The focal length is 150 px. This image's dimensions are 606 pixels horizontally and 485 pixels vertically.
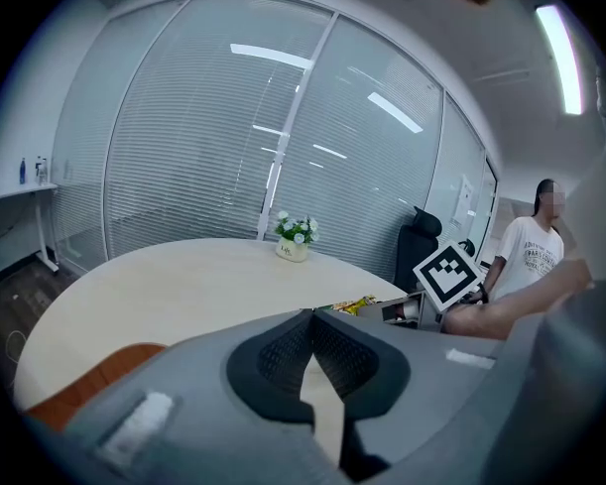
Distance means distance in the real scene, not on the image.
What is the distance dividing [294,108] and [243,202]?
1.762 feet

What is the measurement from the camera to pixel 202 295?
27.5 cm

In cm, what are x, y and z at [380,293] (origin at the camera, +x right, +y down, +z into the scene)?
(27.3, 18.2, 48.0)

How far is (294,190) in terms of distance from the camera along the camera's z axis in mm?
730

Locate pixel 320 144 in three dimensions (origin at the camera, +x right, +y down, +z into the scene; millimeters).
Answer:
(88, -502, 676)

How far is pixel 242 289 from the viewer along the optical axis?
33.7 cm

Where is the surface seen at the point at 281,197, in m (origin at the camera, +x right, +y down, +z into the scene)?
(-0.110, -0.224, 0.729)

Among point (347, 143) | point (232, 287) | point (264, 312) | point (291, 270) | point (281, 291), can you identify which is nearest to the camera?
point (264, 312)

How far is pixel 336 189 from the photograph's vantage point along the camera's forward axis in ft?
2.521

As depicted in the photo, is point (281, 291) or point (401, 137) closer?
point (281, 291)

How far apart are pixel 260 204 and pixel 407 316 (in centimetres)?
71.9

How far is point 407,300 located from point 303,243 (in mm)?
421

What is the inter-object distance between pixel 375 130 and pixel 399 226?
0.649 m

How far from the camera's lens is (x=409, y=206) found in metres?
0.896

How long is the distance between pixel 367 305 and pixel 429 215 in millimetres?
1050

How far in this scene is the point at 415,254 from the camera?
86.8 cm

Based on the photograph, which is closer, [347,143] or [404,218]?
[347,143]

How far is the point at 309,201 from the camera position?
2.501ft

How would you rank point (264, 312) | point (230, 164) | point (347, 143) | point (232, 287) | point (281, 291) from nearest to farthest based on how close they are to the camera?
point (264, 312) → point (232, 287) → point (281, 291) → point (230, 164) → point (347, 143)

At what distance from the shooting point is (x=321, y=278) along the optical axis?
49.5 centimetres

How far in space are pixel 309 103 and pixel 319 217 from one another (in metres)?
0.613

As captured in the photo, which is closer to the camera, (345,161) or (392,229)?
(345,161)

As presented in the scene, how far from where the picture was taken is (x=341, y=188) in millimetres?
771
